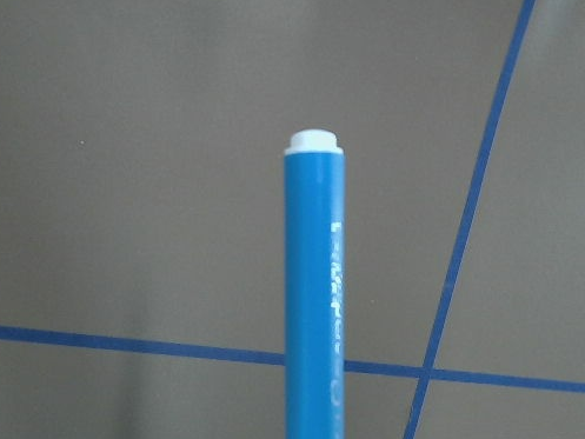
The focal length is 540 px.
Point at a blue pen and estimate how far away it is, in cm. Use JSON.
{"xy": [313, 157], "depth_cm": 13.6}
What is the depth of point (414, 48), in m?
0.403
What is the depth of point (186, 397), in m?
0.417
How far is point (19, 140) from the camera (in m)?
0.354
